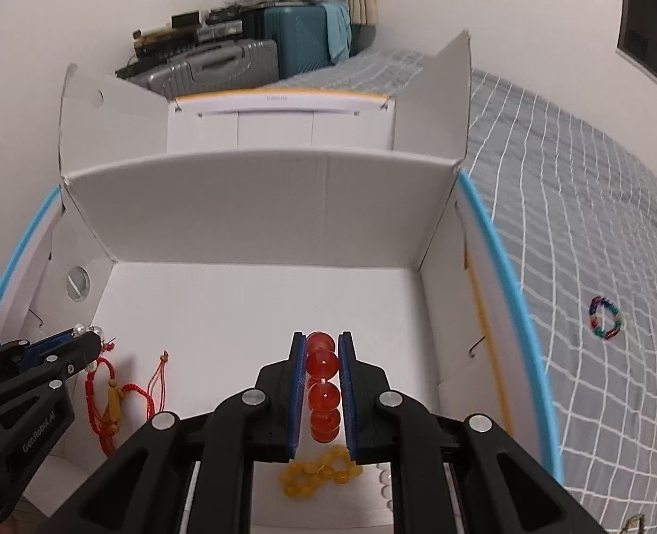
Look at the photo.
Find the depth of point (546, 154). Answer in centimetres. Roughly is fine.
55
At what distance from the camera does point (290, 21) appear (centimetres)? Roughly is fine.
66
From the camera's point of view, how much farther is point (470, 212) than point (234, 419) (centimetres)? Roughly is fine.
10
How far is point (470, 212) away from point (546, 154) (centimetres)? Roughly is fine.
66
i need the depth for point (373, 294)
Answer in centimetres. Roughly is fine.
25
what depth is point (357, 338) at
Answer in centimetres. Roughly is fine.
23
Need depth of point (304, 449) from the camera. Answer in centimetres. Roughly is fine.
17
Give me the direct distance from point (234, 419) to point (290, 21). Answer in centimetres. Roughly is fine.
100
